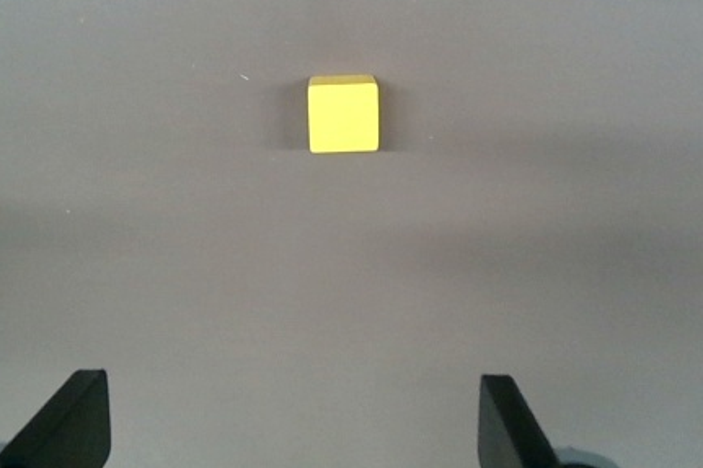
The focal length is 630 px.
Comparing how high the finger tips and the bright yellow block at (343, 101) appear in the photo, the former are lower.
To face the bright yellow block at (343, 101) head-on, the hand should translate 0.01m right and 0.07m up.
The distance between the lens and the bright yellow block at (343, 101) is 0.45m.
